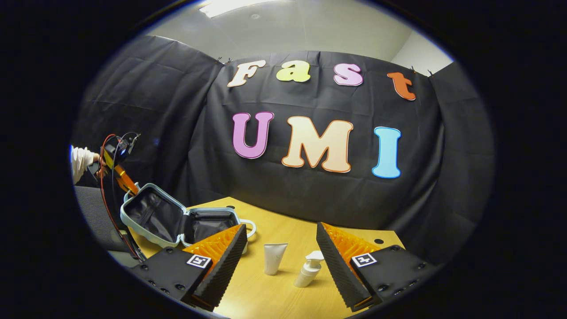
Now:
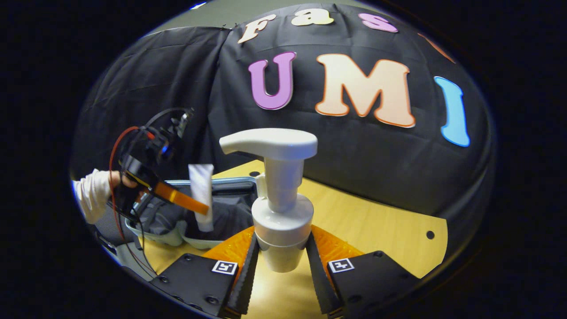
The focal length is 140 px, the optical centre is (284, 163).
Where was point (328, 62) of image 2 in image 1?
[294, 124]
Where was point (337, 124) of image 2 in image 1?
[296, 172]
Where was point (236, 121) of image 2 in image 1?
[215, 162]
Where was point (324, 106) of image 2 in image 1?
[287, 160]
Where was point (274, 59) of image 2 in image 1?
[256, 116]
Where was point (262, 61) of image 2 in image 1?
[245, 114]
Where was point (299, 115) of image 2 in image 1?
[269, 165]
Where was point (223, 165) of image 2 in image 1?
[197, 200]
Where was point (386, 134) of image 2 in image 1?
[329, 177]
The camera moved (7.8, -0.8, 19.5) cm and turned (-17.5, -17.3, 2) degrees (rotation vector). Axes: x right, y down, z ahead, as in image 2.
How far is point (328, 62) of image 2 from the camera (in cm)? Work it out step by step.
Same point in image 1: (294, 124)
Lens distortion: too large to triangulate
Estimated depth ≈ 38.9 cm
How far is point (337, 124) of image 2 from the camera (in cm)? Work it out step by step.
Same point in image 1: (296, 172)
Lens distortion: too large to triangulate
Estimated depth ≈ 44.9 cm
